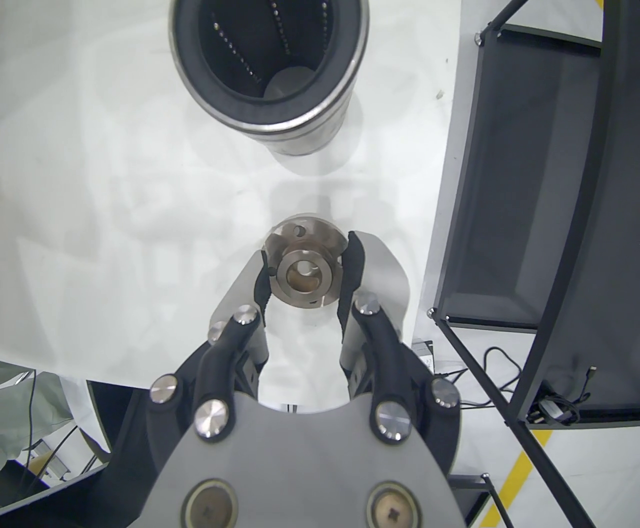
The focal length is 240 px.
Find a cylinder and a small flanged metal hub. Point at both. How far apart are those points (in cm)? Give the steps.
Cylinder: pixel (271, 75), depth ≈ 11.6 cm
Small flanged metal hub: pixel (305, 269), depth ≈ 11.9 cm
Offset across the image ≈ 9.9 cm
Depth offset = 11.9 - 11.6 = 0.3 cm
Distance = √(offset across the image² + depth offset²) = √(9.9² + 0.3²) = 9.9 cm
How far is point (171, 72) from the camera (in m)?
0.122
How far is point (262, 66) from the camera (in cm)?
10.3
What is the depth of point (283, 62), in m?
0.110
